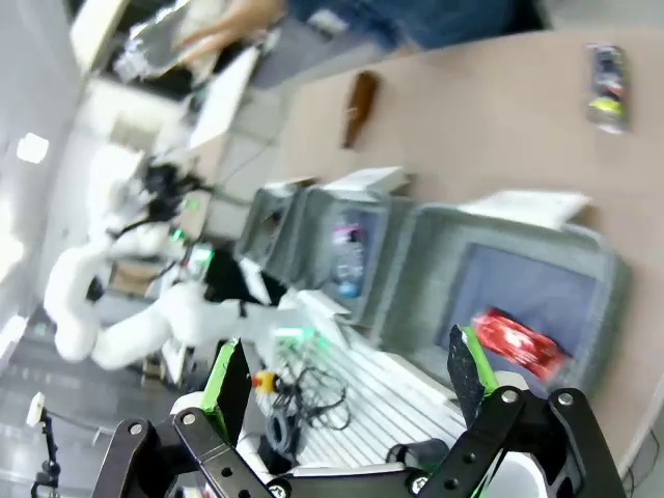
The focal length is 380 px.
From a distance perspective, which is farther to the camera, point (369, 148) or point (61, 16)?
point (61, 16)

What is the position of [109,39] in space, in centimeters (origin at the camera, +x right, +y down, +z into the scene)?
(-333.9, -323.6, 430.1)

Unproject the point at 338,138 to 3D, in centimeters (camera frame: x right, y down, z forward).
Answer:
(1.6, -29.6, 92.2)

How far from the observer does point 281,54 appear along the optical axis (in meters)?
4.142

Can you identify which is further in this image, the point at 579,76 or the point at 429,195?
the point at 429,195

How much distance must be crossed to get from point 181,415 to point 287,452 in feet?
3.545

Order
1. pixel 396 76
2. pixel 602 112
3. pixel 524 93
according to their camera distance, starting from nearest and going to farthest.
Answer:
pixel 602 112, pixel 524 93, pixel 396 76

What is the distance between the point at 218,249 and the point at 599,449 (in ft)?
6.885

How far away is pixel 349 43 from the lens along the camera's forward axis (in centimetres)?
281.8

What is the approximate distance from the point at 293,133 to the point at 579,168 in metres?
0.924

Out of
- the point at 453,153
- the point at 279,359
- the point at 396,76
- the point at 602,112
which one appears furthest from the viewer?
the point at 279,359

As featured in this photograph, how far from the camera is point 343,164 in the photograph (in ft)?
2.867

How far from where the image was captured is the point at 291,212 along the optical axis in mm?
860

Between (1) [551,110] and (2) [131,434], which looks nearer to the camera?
(2) [131,434]

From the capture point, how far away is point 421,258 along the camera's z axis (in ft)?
1.742

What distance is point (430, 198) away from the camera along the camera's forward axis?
24.65 inches

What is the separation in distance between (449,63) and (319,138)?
1.493 ft

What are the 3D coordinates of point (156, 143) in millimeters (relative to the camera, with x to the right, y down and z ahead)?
(-2654, -1692, 5105)

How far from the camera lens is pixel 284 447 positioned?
1.015 meters

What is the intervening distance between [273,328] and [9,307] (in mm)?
4120

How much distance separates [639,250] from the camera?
32.5 centimetres

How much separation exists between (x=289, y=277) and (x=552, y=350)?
557 mm

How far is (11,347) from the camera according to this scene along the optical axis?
10.373ft
